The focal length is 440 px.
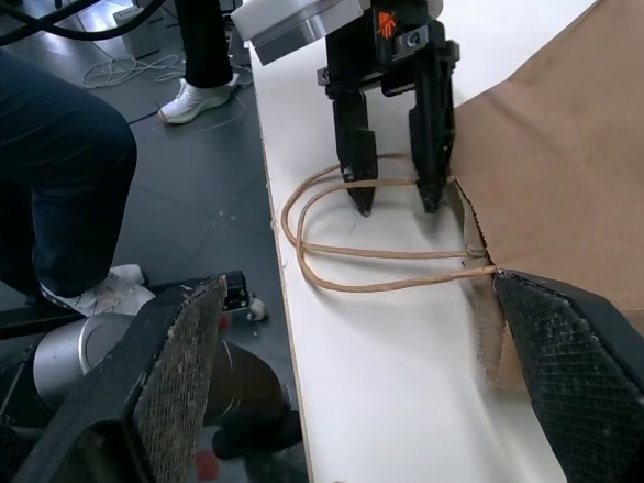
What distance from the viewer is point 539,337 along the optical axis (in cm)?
8.4

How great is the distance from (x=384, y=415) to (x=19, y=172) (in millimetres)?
614

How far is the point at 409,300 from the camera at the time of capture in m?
0.217

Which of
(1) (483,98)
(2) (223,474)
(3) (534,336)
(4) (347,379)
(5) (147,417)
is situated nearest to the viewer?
(5) (147,417)

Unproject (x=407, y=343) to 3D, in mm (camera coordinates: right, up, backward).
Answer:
(40, -48, -204)

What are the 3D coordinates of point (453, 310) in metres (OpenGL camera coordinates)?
(0.064, -0.034, -0.211)

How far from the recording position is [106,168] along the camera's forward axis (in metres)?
0.660

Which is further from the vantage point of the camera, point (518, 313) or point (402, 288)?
point (402, 288)

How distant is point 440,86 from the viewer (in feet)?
0.686

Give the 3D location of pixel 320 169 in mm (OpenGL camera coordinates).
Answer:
(-1, 45, -276)

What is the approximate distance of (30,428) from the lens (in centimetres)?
28.4

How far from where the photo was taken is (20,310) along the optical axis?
0.921m

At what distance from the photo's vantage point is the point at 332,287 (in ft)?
0.669

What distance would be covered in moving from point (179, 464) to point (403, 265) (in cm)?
17.3

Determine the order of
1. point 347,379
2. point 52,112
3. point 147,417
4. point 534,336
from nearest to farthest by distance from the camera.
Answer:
point 147,417
point 534,336
point 347,379
point 52,112

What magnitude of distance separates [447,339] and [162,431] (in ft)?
0.534

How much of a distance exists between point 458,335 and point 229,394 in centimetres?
29.8

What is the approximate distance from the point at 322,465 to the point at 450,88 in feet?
0.603

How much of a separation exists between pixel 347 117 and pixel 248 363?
1.107 feet

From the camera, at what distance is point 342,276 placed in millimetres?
229

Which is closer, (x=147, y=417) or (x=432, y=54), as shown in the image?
(x=147, y=417)

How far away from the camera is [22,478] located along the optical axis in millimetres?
50
